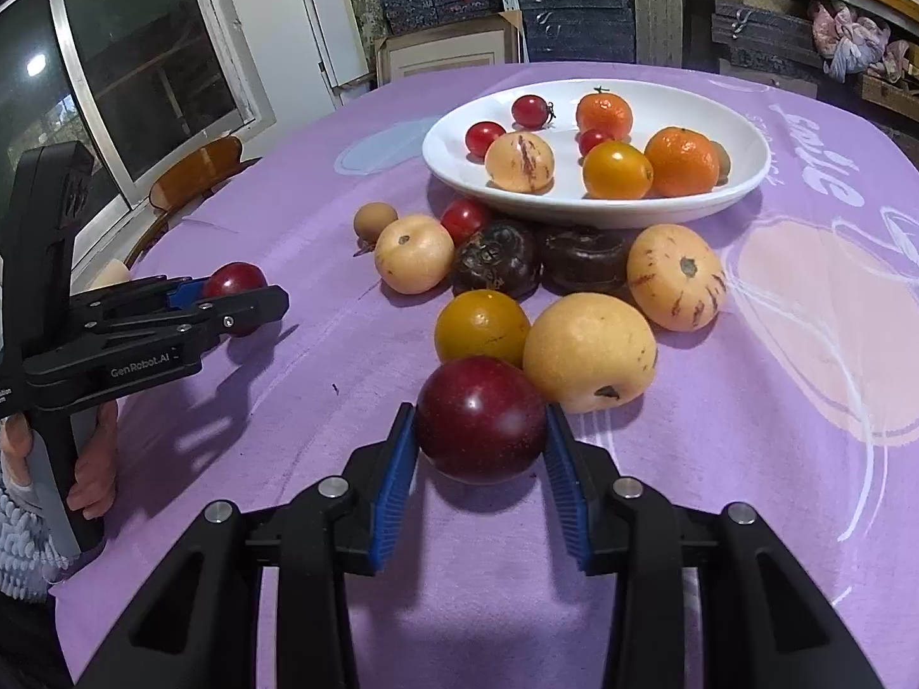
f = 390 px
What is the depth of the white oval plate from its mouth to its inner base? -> ~30 mm
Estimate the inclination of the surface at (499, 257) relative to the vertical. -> ~75°
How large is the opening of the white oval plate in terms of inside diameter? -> ~251 mm
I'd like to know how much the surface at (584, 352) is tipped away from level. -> ~40°
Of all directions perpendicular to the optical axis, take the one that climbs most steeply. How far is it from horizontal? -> ~41°
